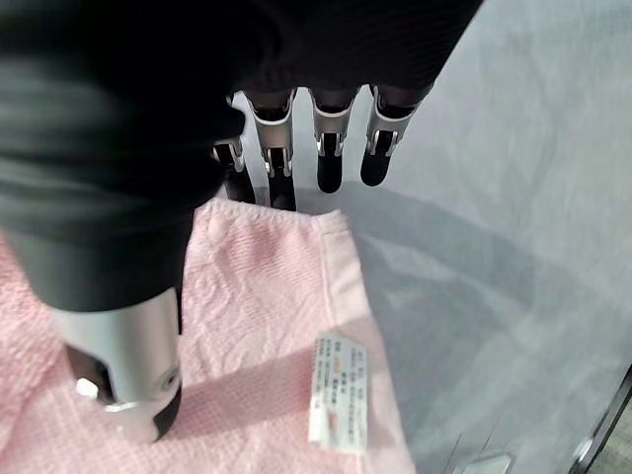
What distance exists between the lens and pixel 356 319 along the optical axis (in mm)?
151

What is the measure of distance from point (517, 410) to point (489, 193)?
0.231 m

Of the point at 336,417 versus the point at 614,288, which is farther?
the point at 614,288

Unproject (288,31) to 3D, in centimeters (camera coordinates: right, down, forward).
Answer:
(-0.3, -4.2, 6.0)

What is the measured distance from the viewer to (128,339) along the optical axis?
64 mm

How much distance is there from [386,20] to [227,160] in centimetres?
9.5

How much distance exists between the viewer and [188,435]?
4.52 inches

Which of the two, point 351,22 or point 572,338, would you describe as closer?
point 351,22

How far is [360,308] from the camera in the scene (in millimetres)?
155

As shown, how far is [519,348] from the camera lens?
0.952ft

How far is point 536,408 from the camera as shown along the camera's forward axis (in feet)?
1.067

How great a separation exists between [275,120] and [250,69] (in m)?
0.068

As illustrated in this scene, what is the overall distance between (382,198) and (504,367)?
21.1 centimetres

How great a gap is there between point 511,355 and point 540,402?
0.295 ft

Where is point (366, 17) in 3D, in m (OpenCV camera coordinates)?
(0.012, -0.045, 0.060)

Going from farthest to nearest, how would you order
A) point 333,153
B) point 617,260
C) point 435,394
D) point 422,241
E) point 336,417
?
point 617,260 → point 435,394 → point 422,241 → point 333,153 → point 336,417

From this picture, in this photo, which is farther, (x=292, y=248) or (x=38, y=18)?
(x=292, y=248)

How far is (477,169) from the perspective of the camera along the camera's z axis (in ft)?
0.744

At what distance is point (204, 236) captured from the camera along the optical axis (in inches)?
5.72

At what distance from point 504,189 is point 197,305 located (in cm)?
23.4

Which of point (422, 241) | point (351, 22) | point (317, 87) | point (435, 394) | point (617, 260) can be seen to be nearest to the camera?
point (351, 22)

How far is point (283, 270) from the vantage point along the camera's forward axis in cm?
15.3

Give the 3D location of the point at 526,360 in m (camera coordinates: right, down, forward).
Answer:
(0.213, 0.103, 0.299)
